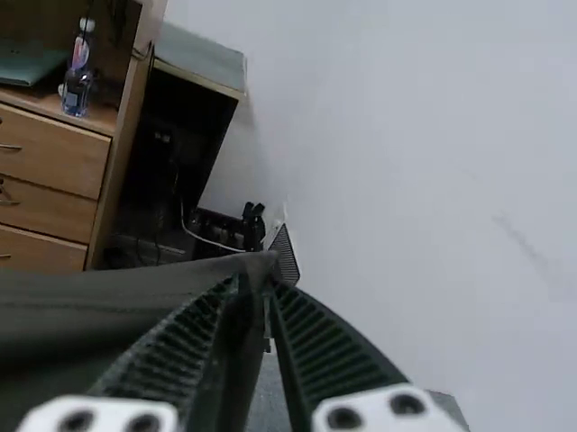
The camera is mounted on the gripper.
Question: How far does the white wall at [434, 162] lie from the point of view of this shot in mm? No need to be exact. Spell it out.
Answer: Seven hundred forty millimetres

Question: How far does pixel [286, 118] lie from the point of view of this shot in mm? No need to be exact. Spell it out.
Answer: One thousand three hundred twenty-five millimetres

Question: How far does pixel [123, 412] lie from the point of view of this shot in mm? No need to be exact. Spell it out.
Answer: Seventy-two millimetres

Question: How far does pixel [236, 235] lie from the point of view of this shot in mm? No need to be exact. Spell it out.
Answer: One thousand four hundred ninety-three millimetres

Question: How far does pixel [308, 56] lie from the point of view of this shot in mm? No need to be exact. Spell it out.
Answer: One thousand two hundred thirty-three millimetres

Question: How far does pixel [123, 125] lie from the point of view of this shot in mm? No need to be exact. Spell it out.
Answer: Eight hundred eighty-nine millimetres

